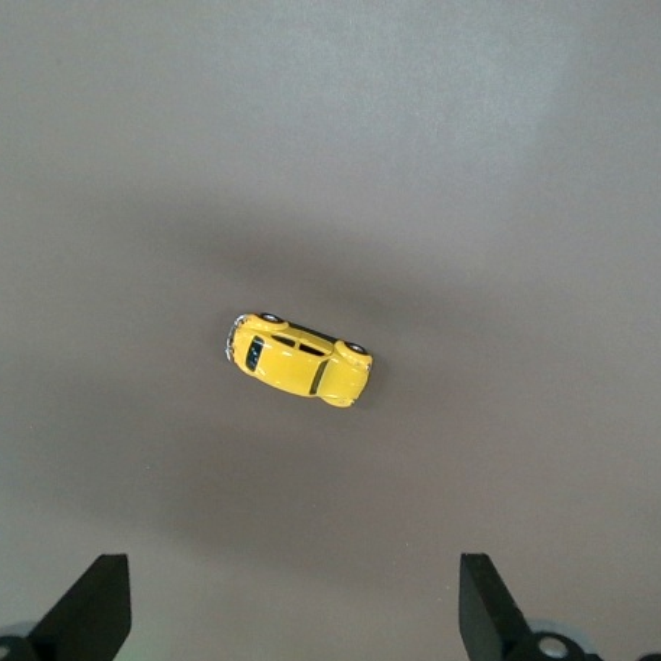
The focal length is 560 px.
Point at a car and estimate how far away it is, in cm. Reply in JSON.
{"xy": [287, 355], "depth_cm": 40.0}
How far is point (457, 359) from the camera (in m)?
0.431
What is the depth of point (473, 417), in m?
0.447
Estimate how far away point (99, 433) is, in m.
0.469
